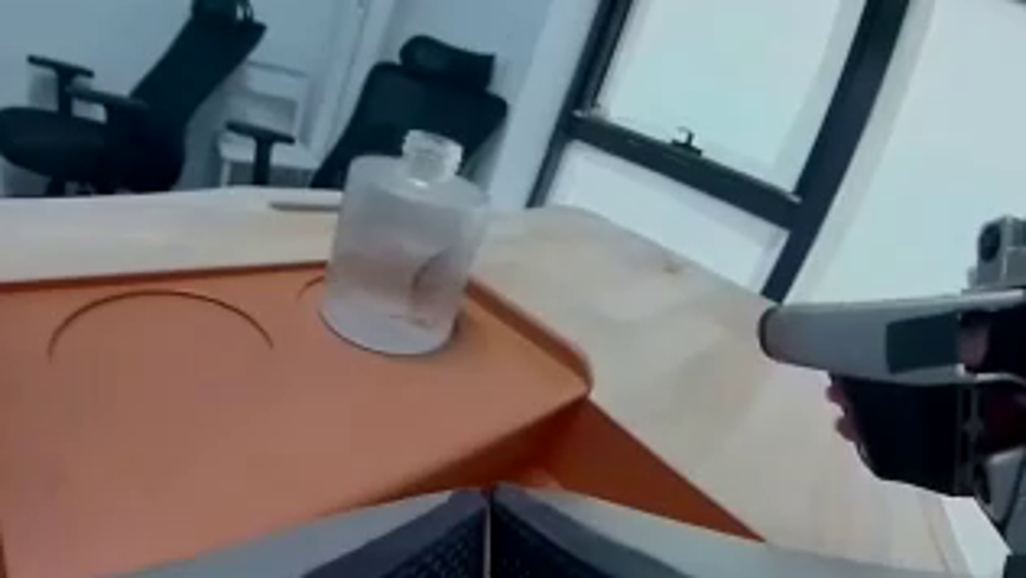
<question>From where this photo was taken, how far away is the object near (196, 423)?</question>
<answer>13.6cm</answer>
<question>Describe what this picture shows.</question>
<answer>A clear bottle stands on an orange tray-like object on a light wooden table, with gripper jaws at the bottom edge, a grey and black device on the right, and black office chairs and a dark-framed window in the background.</answer>
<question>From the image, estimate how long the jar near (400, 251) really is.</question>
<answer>9.3cm</answer>
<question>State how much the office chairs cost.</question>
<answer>The photo can't show what the chairs cost, so I can't tell.</answer>
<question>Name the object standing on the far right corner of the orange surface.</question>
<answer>It is a clear, empty-looking bottle with a short neck and no cap.</answer>
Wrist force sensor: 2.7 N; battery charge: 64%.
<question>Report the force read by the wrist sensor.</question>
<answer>The wrist force sensor reads 2.7 N.</answer>
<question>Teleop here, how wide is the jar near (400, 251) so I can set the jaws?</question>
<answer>5.6cm</answer>
